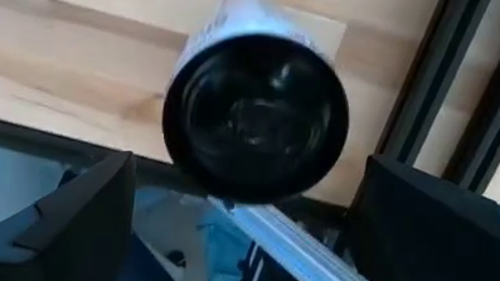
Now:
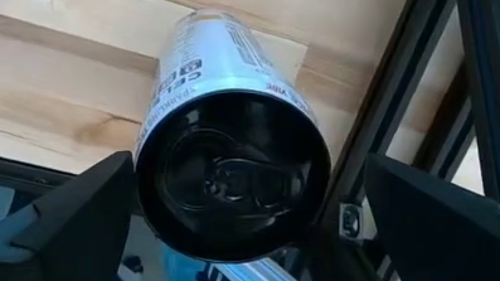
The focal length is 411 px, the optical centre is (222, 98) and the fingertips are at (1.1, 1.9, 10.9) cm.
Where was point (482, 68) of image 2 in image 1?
out of view
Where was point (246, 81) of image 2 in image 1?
[266, 27]
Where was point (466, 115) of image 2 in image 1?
out of view
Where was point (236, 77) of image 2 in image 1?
[257, 23]
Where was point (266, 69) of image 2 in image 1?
[288, 23]
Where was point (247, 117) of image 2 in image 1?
[267, 62]
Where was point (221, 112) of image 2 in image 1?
[243, 57]
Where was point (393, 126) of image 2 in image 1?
[435, 106]
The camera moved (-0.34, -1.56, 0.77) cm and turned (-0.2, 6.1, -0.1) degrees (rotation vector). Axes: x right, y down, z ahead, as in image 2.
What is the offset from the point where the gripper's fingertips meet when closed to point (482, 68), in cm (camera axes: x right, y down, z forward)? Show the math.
In image 1: out of view, so can't triangulate
Depth by eye ~ 18.7 cm
Right of the camera ~ 12.0 cm
Down from the camera ~ -1.4 cm
From the fingertips = (right, down, depth) - fingertips = (12.0, -1.4, 18.7) - (1.1, 1.9, 10.9) = (10.9, -3.3, 7.8) cm
Would closing now pinch that exact spot? no
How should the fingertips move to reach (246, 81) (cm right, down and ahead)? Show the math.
In image 1: (266, 27)
Lens distortion: small
With the camera's turn undone = (266, 27) rotated by (0.2, -6.1, 0.1) degrees = (222, 26)
Shift in y = 26 - 81 = -55 px
Pixels from centre = 26 - 98 = -72 px
Depth = (focal length * move down - pixels from centre * move ahead) / shift = (411 * (-1.56) - (-72) * 0.77) / (-55) = (-641.16 - (-55.44)) / (-55) = -585.72 / (-55) = 10.6 cm
Right of the camera = (x - centre x) * depth / focal length = (246 - 222) * 10.6 / 411 = 0.6 cm
Down from the camera = (y - centre y) * depth / focal length = (81 - 98) * 10.6 / 411 = -0.4 cm
From the fingertips = (right, down, depth) - fingertips = (0.6, -0.4, 10.6) - (1.1, 1.9, 10.9) = (-0.5, -2.3, -0.3) cm
Would closing now pinch that exact spot? no
